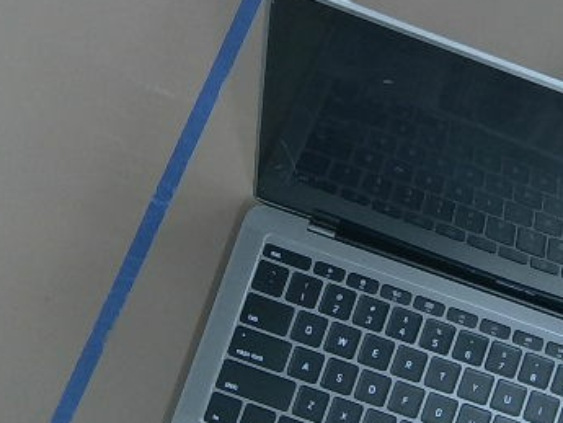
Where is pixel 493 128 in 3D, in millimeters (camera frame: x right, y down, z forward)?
(71, -28, 248)

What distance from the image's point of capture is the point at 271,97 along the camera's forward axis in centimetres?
28.4

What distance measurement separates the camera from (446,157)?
283mm

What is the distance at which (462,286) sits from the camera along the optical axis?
410mm

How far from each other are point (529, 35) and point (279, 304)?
0.202 meters

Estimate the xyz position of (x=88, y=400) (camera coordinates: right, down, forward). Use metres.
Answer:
(-0.103, 0.102, 0.435)

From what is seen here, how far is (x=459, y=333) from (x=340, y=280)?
71 millimetres

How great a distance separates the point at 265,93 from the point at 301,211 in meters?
0.136

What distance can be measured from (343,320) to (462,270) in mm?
70

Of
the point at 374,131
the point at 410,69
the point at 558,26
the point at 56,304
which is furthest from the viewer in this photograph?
the point at 56,304

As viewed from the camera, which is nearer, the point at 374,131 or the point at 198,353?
the point at 374,131

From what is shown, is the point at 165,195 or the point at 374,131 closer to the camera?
the point at 374,131

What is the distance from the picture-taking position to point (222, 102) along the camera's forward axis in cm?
41.7

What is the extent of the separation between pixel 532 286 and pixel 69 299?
252 mm

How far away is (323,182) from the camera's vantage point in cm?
35.7

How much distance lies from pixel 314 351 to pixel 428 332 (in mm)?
63

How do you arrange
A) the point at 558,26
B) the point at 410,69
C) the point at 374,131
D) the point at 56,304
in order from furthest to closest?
1. the point at 56,304
2. the point at 558,26
3. the point at 374,131
4. the point at 410,69

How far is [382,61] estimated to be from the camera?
232 millimetres

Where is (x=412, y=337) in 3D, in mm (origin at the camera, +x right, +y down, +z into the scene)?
(71, 68, 413)

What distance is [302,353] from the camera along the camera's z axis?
0.418 m

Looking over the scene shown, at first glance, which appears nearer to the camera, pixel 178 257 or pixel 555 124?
pixel 555 124

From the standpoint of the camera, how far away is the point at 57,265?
1.414ft

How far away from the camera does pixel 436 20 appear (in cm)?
40.5
